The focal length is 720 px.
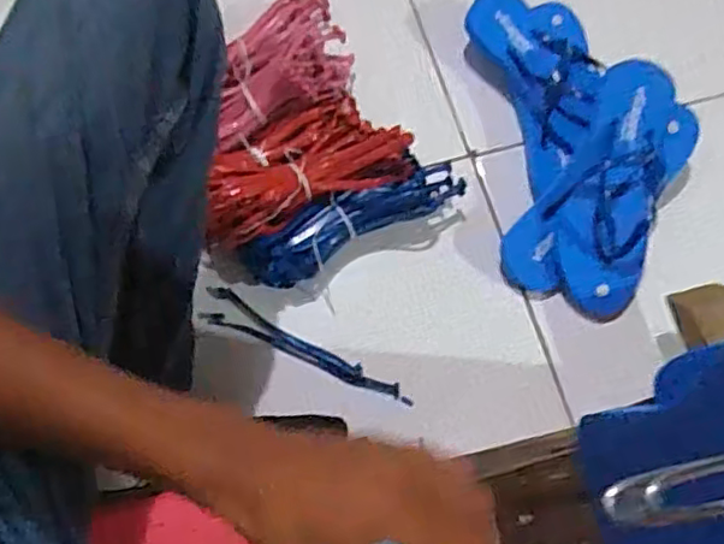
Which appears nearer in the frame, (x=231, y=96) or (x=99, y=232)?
(x=99, y=232)

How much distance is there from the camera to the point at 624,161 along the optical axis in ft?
2.258

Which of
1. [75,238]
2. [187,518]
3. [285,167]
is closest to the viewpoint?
[75,238]

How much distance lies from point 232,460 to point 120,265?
0.504ft

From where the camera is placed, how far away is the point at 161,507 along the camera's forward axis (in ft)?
1.781

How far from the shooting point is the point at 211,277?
70.4 centimetres

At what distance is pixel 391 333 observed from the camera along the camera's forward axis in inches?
27.54

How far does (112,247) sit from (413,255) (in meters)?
0.356

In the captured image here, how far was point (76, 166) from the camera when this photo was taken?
41.6 centimetres

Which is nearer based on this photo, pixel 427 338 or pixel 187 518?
pixel 187 518

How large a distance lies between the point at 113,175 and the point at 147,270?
67 mm

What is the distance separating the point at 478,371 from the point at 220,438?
0.372 meters

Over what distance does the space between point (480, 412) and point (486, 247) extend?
16.8 centimetres

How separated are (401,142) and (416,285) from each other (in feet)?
0.471

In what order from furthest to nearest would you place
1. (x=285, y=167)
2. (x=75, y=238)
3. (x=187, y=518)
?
(x=285, y=167) > (x=187, y=518) > (x=75, y=238)

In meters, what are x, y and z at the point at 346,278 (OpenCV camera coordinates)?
(-0.015, 0.007, 0.709)

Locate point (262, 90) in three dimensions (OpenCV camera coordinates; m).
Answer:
(-0.098, -0.179, 0.708)

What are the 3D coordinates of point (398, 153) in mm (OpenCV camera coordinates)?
(35, -113, 680)

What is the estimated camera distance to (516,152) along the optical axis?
0.762m

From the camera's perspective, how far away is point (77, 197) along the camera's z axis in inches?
16.57

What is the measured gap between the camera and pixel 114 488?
0.569m

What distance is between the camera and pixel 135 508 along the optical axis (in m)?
0.540
